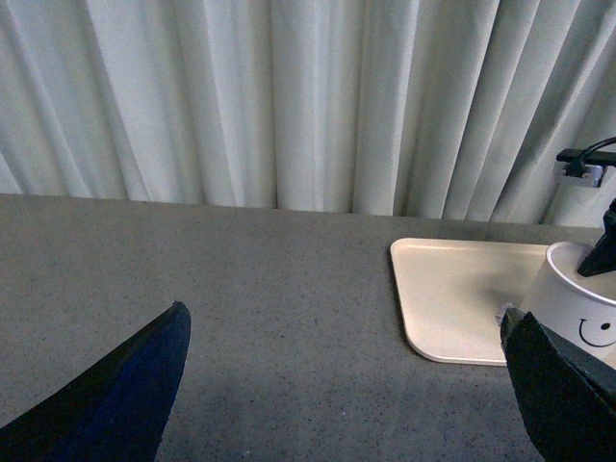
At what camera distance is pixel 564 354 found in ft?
0.254

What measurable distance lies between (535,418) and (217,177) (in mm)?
607

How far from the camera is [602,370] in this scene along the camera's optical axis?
0.240 feet

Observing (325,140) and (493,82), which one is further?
(325,140)

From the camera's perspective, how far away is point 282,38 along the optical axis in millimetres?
512

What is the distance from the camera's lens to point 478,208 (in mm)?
639

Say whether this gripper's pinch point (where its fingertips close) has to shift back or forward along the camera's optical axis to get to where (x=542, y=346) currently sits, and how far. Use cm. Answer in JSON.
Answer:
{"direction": "back", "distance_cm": 2.0}

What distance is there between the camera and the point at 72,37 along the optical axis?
0.547 m

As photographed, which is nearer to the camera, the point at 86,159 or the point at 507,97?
the point at 507,97

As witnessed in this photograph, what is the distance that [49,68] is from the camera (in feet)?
1.861

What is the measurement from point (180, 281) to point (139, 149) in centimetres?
25.2

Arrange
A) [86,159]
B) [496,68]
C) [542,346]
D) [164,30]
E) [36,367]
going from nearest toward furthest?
[542,346]
[36,367]
[496,68]
[164,30]
[86,159]

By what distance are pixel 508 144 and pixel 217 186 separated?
18.13 inches

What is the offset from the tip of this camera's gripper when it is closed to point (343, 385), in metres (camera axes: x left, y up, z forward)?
(-0.025, -0.119, 0.260)

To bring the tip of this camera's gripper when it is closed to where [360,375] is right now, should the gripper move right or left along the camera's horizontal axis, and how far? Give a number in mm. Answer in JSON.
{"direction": "right", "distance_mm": 42}

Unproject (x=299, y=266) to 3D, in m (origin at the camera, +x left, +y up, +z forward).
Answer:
(0.011, -0.041, 0.529)

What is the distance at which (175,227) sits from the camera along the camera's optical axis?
620 millimetres

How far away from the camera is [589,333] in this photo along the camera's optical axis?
0.355m

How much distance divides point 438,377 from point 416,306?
0.101 m

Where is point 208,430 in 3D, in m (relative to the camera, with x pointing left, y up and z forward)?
(0.083, -0.163, 0.320)

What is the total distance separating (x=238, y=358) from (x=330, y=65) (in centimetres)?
41.9

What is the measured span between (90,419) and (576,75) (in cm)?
63.6

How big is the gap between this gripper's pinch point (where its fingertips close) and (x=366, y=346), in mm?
322

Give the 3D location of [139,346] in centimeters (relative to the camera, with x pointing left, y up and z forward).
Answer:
(3.5, -2.3, 8.0)

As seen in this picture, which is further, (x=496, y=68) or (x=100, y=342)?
(x=496, y=68)

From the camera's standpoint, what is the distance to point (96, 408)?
64 millimetres

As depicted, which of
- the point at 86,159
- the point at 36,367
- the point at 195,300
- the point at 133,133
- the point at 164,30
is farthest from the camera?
the point at 86,159
